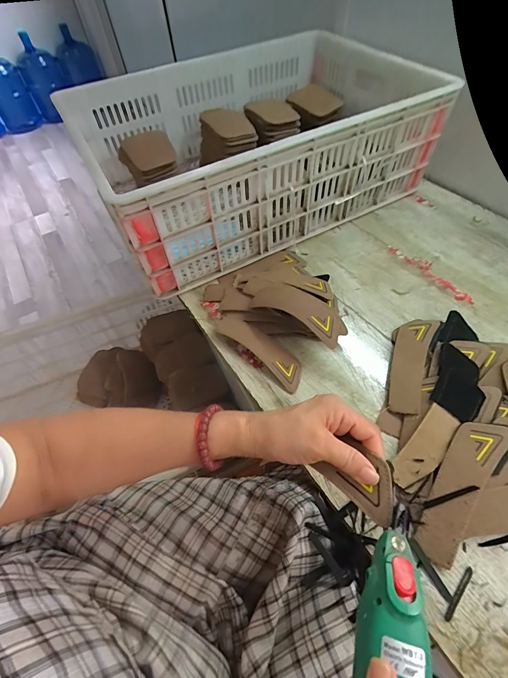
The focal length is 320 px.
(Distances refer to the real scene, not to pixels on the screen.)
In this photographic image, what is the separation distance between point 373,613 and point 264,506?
0.549ft

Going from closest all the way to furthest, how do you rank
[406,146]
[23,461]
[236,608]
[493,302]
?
[23,461] → [236,608] → [493,302] → [406,146]

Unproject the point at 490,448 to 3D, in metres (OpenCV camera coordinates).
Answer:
(0.249, 0.116, 0.333)

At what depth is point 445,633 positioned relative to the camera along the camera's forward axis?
0.283m

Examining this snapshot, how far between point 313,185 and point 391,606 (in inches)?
21.42

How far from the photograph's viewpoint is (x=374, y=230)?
62.4 centimetres

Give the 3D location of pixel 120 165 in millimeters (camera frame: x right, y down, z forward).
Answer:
(-311, -402, 733)

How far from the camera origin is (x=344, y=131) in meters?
0.477

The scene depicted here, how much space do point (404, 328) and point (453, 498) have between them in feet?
0.752

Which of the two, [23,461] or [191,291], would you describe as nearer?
[23,461]

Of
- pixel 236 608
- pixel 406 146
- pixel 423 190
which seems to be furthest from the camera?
pixel 423 190

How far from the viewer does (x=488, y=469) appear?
1.067ft

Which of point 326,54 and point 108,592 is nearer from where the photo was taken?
point 108,592

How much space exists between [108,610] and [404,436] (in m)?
0.343

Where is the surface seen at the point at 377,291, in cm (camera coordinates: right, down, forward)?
(20.7, -8.0, 52.8)

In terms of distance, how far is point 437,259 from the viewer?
0.564 metres

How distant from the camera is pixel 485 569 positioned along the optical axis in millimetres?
309

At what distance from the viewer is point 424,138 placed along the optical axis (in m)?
0.588

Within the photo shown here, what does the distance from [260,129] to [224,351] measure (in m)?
0.594

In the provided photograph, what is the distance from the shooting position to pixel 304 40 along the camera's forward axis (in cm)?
75.5

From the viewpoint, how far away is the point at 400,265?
563 millimetres

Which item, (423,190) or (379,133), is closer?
(379,133)

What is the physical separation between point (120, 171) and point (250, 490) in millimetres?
755
